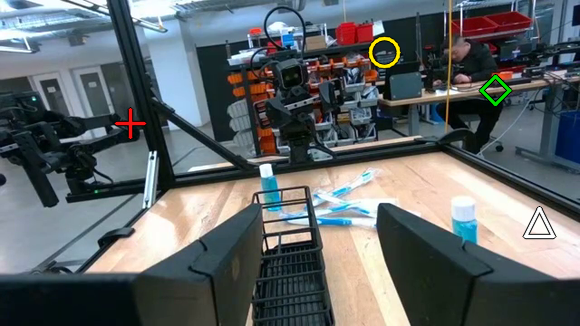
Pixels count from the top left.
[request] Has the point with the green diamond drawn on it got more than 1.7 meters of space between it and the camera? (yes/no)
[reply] yes
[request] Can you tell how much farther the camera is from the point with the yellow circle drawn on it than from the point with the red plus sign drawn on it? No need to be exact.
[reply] 3.6 meters farther.
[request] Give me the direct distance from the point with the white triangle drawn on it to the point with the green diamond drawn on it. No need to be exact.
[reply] Estimated: 2.2 meters.
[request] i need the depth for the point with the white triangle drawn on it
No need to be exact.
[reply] Looks like 0.4 meters.
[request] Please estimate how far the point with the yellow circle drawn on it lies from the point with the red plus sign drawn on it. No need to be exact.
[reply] About 4.5 meters.
